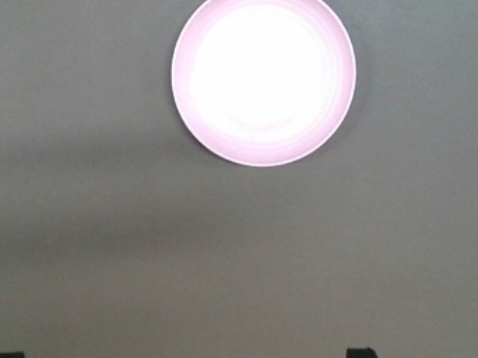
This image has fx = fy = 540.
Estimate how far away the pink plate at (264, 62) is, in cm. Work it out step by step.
Real size ≈ 19.5 cm
Edges: (172, 73), (355, 73)
Apparent size = 355 - 172 = 183 px
Depth = focal length × real size / apparent size = 540 × 19.5 / 183 = 57.5 cm
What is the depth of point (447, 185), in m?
0.614
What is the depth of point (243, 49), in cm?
58.4
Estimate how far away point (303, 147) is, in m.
0.595
